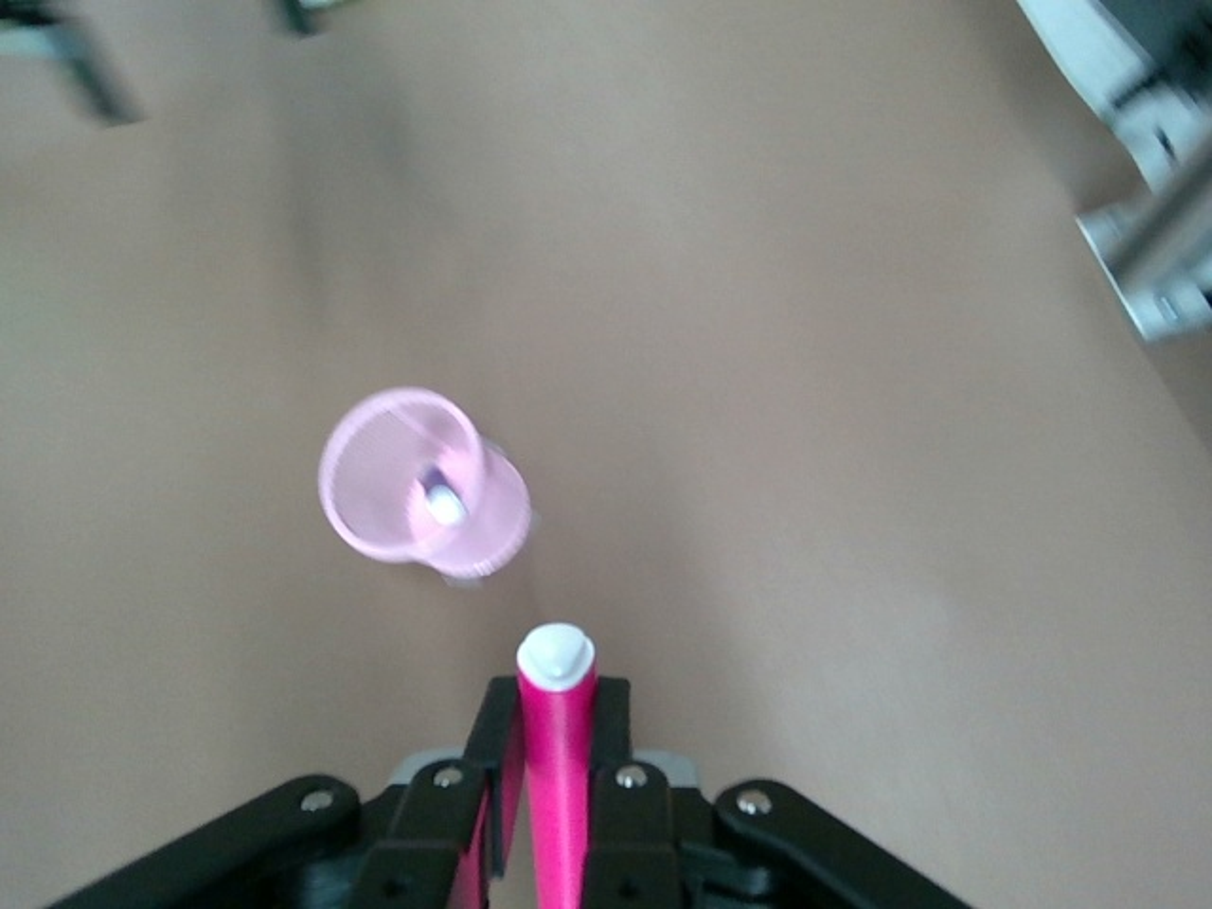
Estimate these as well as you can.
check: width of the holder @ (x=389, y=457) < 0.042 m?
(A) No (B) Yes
A
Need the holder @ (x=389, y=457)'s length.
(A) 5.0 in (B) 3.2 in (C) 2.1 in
A
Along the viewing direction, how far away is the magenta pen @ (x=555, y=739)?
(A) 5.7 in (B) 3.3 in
A
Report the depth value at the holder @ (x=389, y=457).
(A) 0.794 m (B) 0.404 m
B
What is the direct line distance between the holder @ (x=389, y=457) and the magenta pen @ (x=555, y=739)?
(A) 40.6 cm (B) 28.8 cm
B
